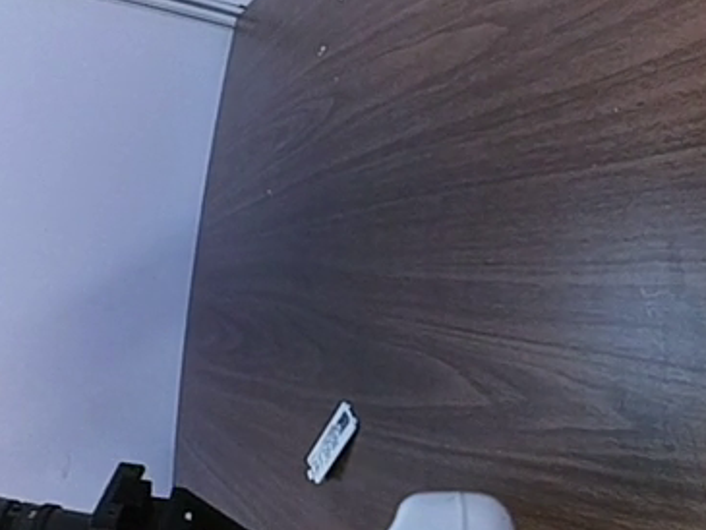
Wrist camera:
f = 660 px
The distance from the camera to the surface at (159, 163) is 0.879m.
From the viewpoint of this photo, the surface at (49, 184) is 0.815m away.
Taking depth into account, the surface at (629, 130) and the surface at (49, 184) are 0.777m apart.
The distance separating the surface at (159, 163) and the surface at (426, 517) is roughly 0.872m.
